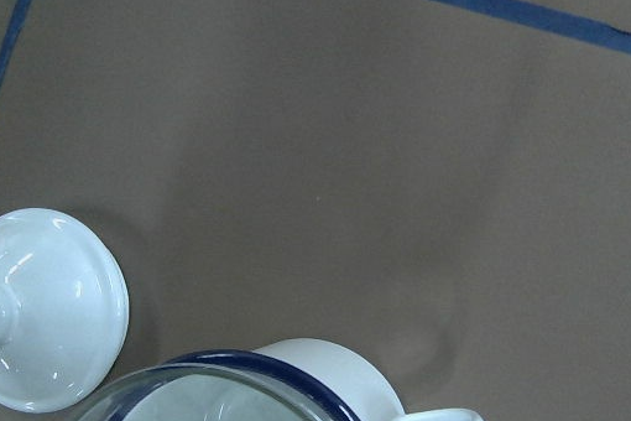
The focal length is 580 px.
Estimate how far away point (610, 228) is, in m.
0.24
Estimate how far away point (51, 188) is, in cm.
31.2
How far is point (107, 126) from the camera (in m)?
0.30
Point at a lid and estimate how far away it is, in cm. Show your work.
Location: (40, 305)
Opposite edges: (38, 208), (38, 411)
Apparent span = 411 − 208 = 203 px
True span ≈ 10.7 cm
Distance = focal length × true span ÷ apparent span = 580 × 10.7 ÷ 203 = 30.6 cm
